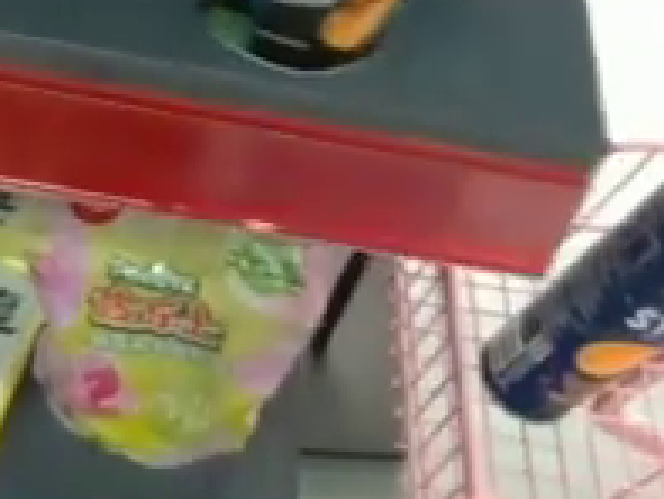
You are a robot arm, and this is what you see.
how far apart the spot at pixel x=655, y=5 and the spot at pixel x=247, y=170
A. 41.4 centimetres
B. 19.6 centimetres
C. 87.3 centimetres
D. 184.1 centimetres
D.

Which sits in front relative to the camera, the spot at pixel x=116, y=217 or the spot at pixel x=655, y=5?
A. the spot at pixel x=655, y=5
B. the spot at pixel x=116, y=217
B.

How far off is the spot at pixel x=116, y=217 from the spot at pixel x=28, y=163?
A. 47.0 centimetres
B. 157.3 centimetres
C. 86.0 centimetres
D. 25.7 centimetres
D.

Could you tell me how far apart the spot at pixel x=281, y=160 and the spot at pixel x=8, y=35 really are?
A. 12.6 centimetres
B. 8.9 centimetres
B.

